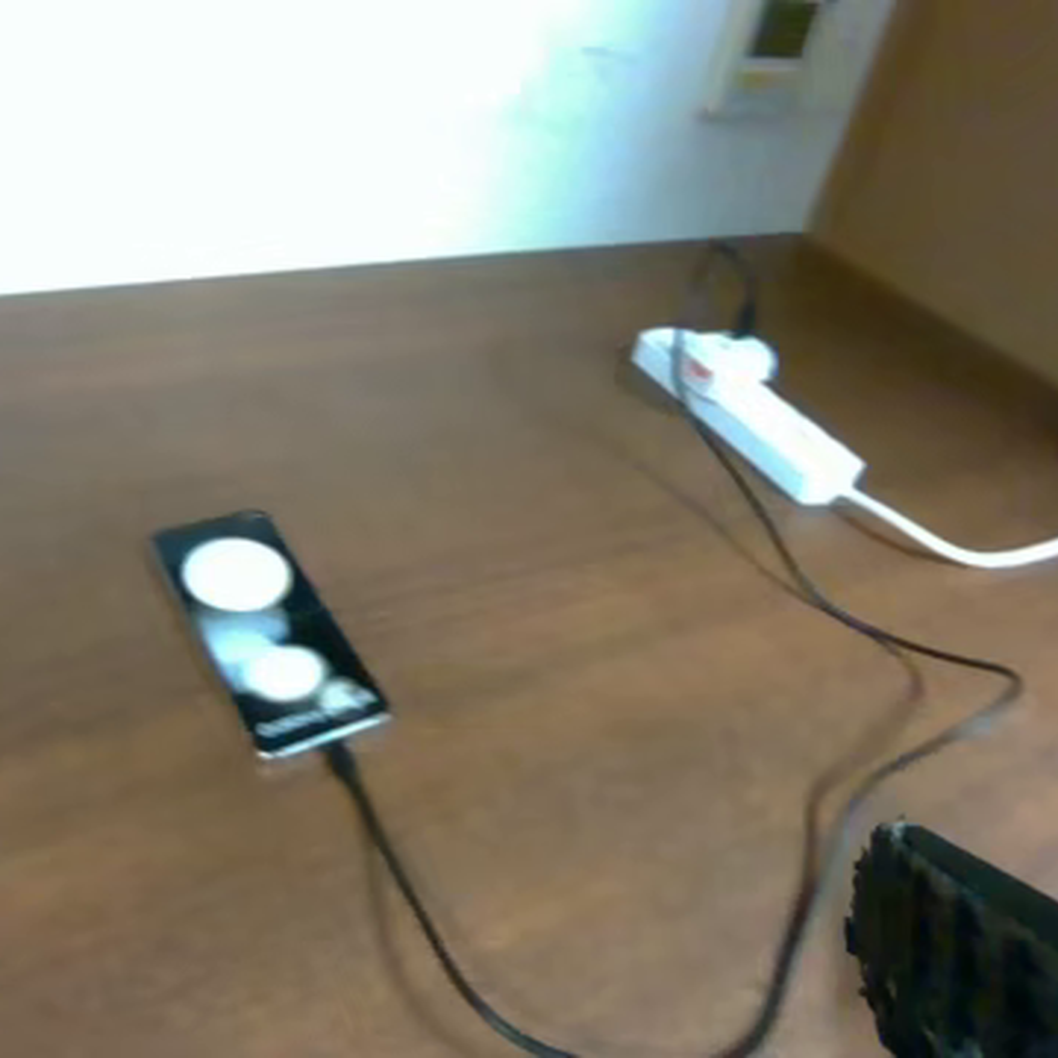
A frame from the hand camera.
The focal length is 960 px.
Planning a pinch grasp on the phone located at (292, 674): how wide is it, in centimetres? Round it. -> 7 cm
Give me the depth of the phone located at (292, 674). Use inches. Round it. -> 19 in
